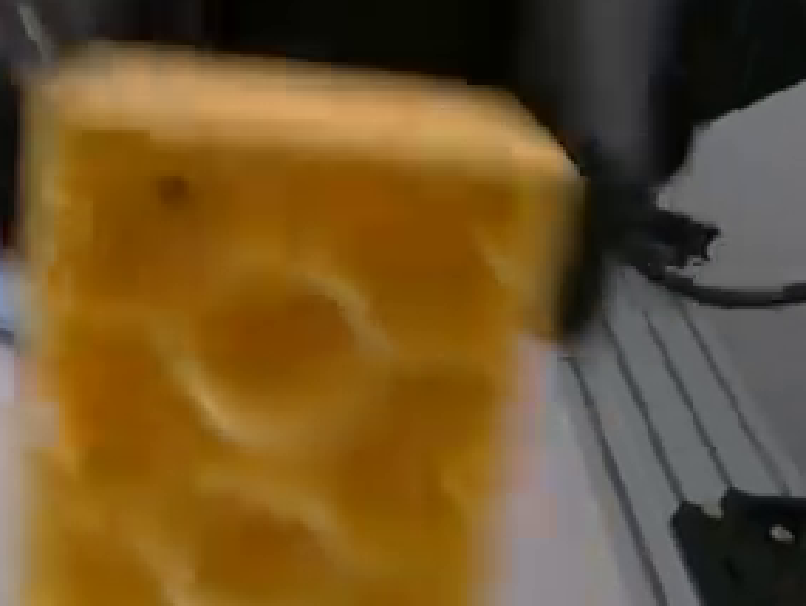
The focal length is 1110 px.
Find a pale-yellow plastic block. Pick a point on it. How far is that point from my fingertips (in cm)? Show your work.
Where the fingertips would meet: pixel (270, 587), depth ≈ 9.5 cm
Pale-yellow plastic block: pixel (301, 457), depth ≈ 6.8 cm
Ahead = object depth - fingertip depth = 6.8 - 9.5 = -2.7 cm
Right of the fingertips ≈ 0.2 cm
Down from the fingertips ≈ -1.8 cm
Distance = sqrt(ahead^2 + right^2 + down^2) = sqrt((-2.7)^2 + 0.2^2 + (-1.8)^2) = 3.3 cm
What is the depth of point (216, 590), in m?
0.069
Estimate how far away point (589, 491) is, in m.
0.623
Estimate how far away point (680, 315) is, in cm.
80.0
